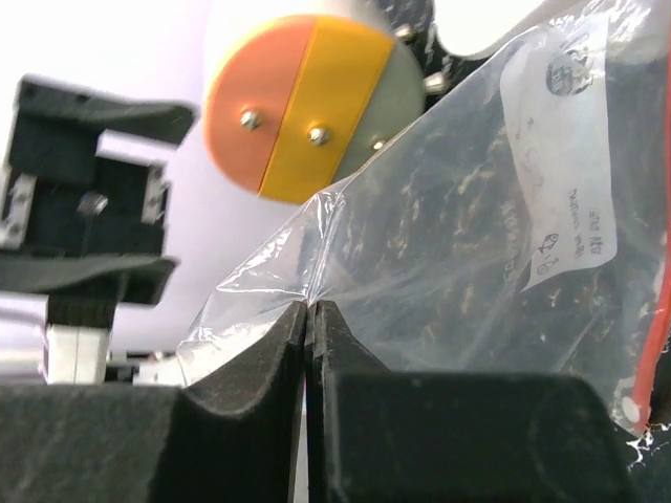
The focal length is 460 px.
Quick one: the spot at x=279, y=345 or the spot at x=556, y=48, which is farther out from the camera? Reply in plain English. The spot at x=556, y=48, it's more distant.
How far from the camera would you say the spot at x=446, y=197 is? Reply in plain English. Roughly 188 mm.
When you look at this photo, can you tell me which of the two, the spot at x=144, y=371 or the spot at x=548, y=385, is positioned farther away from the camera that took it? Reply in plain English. Looks like the spot at x=144, y=371.
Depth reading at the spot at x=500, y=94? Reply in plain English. It's about 176 mm away.
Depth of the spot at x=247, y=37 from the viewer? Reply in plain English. The spot at x=247, y=37 sits about 420 mm away.
